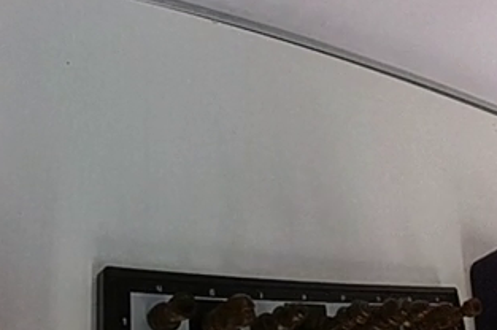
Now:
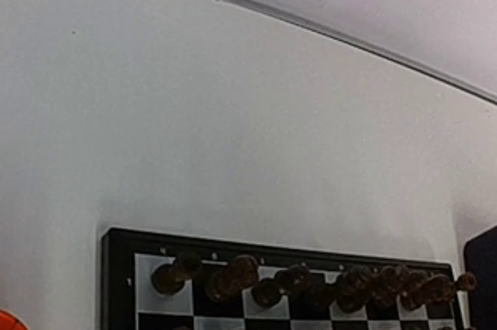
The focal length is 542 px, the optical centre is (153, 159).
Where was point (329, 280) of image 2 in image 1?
[330, 312]
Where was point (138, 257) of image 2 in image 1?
[134, 296]
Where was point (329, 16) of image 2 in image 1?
[331, 34]
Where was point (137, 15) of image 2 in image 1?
[133, 42]
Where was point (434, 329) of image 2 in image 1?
out of view
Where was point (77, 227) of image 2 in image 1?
[72, 266]
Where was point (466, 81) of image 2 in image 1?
[471, 95]
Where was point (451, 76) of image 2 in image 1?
[457, 90]
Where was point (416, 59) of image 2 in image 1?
[421, 74]
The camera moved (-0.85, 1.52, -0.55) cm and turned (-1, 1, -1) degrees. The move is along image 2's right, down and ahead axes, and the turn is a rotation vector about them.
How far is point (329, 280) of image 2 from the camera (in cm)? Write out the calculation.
In image 1: (330, 312)
Lens distortion: too large to triangulate
Depth ≈ 32.7 cm
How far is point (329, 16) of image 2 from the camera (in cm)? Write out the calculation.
In image 1: (331, 34)
Lens distortion: too large to triangulate
Depth ≈ 51.6 cm
